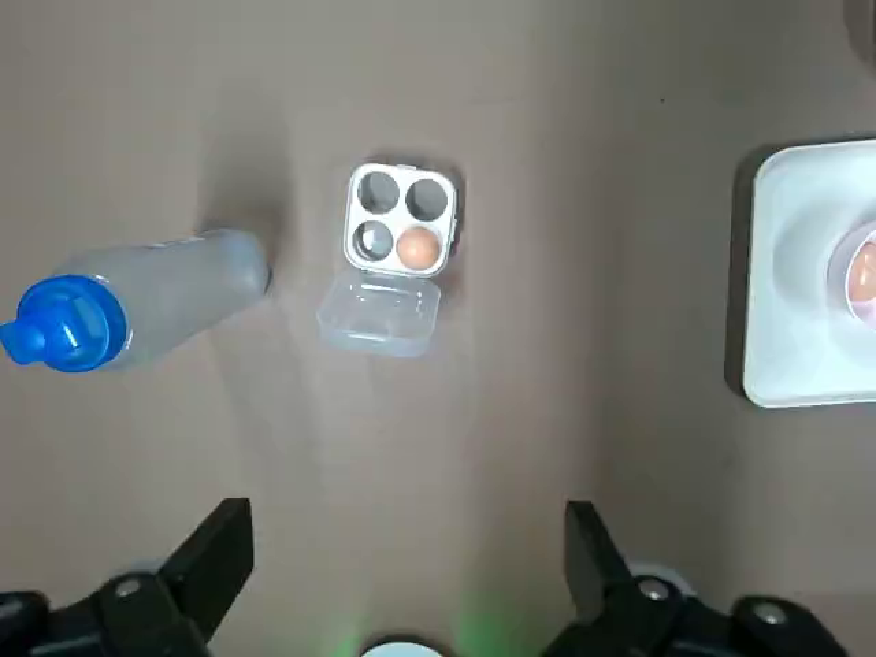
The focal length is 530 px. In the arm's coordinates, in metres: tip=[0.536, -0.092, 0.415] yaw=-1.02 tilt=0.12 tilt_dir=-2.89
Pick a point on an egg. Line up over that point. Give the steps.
Egg: pixel (418, 247)
Where the gripper would land: (452, 289)
Offset right in the image ≈ -0.031 m
Offset up in the image ≈ 0.049 m
Image right, in the arm's axes = (cos(yaw), sin(yaw)) = (cos(-1.02), sin(-1.02)) = (0.523, -0.852)
Image up, in the arm's axes = (-sin(yaw), cos(yaw)) = (0.852, 0.523)
Move = offset right · image right + offset up · image up = -0.031 · (0.523, -0.852) + 0.049 · (0.852, 0.523) = (0.026, 0.052) m
Target = tip + move = (0.536, -0.092) + (0.026, 0.052) = (0.562, -0.040) m
Length of the move = √(0.026² + 0.052²) = 0.058 m
Lined up before the move (within 0.02 m)? 0.058 ≥ 0.02, so no
